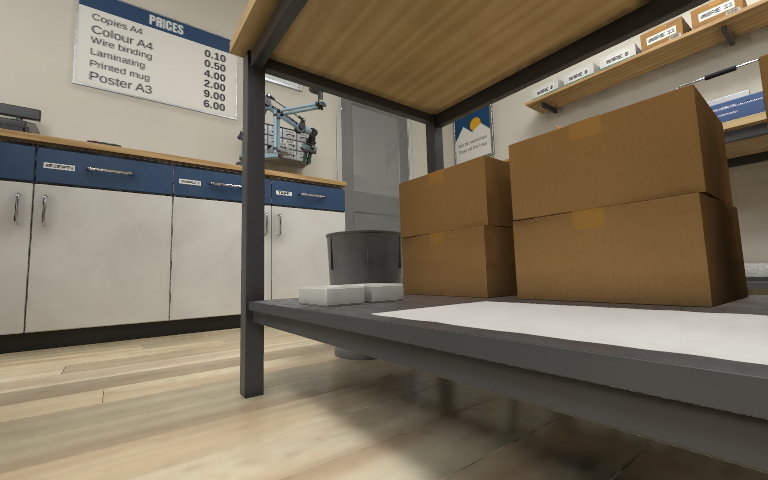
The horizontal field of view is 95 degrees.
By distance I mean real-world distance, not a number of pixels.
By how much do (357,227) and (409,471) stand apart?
2.75 metres

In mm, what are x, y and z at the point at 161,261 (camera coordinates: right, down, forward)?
(-1080, 104, 1720)

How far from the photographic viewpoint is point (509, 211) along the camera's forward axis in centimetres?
78.8

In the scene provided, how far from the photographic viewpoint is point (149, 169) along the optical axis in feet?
5.66

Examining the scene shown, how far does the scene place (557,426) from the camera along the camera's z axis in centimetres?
62.2

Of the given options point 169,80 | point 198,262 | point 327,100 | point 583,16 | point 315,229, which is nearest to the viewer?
point 583,16

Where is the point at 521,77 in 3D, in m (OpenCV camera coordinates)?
(0.393, -0.465, 1.013)

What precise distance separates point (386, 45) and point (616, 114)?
1.885 ft

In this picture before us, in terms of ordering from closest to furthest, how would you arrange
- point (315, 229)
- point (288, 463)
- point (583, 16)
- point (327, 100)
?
point (288, 463) → point (583, 16) → point (315, 229) → point (327, 100)

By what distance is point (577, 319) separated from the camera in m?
0.38

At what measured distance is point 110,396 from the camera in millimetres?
855

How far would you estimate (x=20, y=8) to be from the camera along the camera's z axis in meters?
1.98

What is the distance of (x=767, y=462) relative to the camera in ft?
0.57

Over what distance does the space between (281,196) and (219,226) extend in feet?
1.30

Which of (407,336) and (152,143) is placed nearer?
(407,336)

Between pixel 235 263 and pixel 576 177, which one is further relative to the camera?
pixel 235 263

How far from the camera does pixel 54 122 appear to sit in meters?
2.02

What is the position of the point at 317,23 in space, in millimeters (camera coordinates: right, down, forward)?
(-152, -494, 808)

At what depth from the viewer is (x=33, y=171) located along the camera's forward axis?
1.48 metres

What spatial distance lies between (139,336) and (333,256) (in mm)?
1184

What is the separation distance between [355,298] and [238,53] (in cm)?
71.6

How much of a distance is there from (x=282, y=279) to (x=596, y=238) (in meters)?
1.79

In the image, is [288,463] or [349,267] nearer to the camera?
[288,463]
